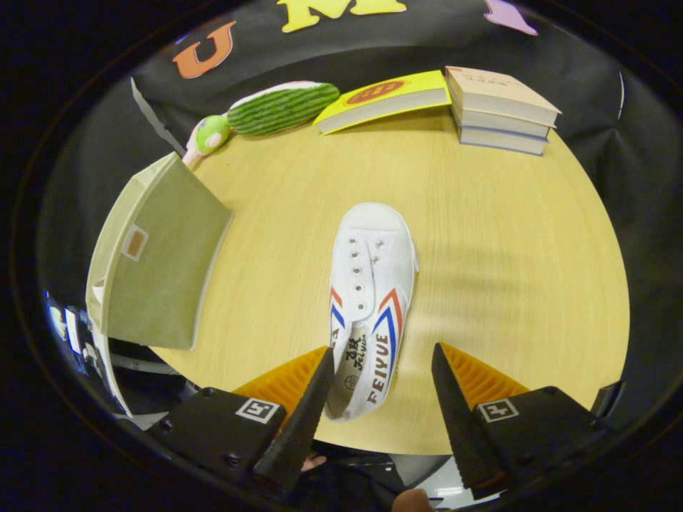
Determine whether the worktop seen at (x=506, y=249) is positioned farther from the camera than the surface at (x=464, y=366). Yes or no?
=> yes
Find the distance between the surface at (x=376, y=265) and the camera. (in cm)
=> ~19.8 cm
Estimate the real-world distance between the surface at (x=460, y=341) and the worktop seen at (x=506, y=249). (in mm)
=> ~129 mm
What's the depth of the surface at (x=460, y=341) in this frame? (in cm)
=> ~18.3 cm
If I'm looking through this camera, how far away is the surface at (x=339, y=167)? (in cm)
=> ~35.0 cm
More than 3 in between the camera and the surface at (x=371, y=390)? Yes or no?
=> yes
